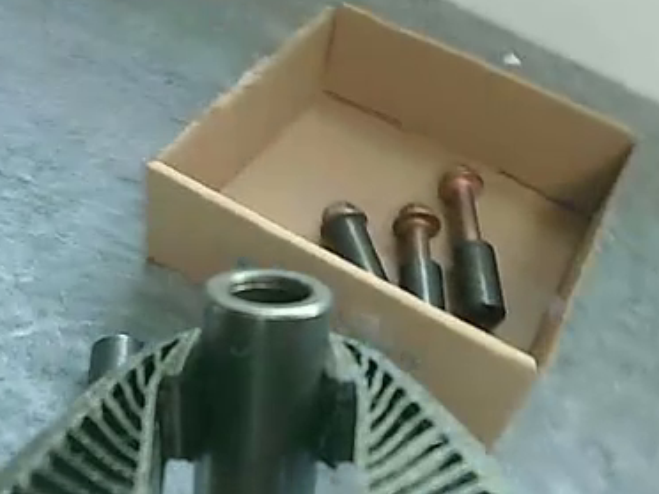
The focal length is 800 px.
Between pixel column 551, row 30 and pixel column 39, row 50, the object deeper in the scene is pixel column 551, row 30.
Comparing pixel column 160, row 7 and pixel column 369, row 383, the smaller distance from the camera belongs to pixel column 369, row 383.
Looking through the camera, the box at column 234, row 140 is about thirty-four centimetres away.
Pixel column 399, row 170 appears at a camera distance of thirty-eight centimetres.
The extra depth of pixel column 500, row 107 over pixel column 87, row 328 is eight centimetres.
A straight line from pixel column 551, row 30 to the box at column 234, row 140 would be twenty-four centimetres long.
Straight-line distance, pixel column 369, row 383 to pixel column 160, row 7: thirty-nine centimetres.
